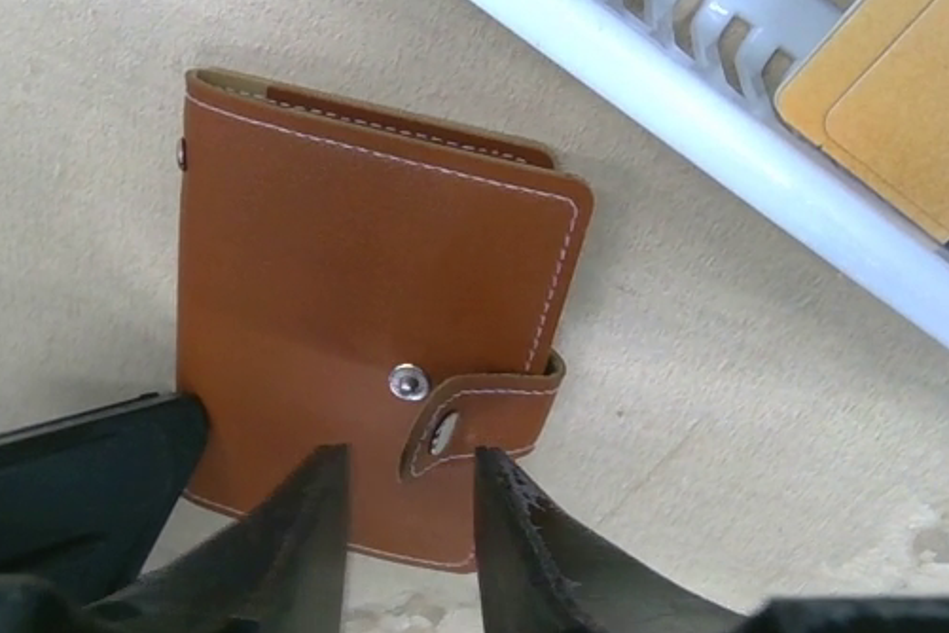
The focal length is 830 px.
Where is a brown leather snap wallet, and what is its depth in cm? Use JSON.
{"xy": [381, 228], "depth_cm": 15.6}
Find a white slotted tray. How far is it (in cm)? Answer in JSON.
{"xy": [616, 19], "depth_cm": 10.8}
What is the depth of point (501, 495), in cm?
11.6
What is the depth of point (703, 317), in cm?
17.1
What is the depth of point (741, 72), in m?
0.135
